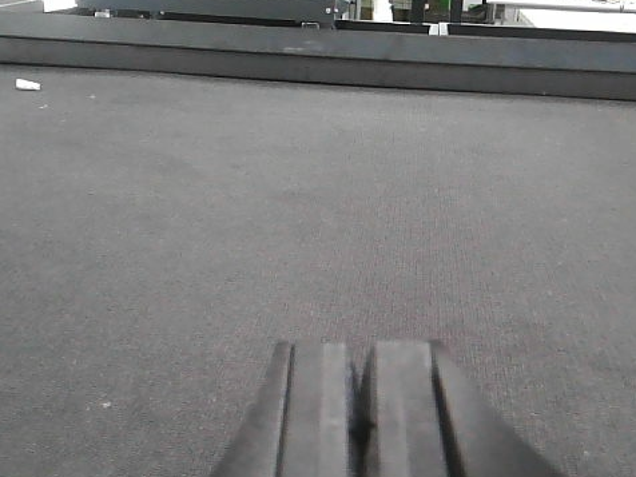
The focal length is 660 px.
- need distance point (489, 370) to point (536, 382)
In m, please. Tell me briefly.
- In the real scene, point (489, 370) and point (536, 382) are separated by 0.025 m, point to point.
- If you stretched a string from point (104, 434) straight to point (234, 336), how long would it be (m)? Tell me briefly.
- The distance from point (104, 434) to point (234, 336) is 0.093 m.
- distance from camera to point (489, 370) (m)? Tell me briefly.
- The depth of point (489, 370) is 0.356 m.
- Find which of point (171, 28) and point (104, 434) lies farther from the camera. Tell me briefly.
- As for point (171, 28) and point (104, 434), the farther away is point (171, 28).
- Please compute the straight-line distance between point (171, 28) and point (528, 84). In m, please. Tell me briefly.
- In the real scene, point (171, 28) and point (528, 84) are separated by 0.526 m, point to point.
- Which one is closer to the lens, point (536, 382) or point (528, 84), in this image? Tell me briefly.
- Between point (528, 84) and point (536, 382), the nearer to the camera turns out to be point (536, 382).
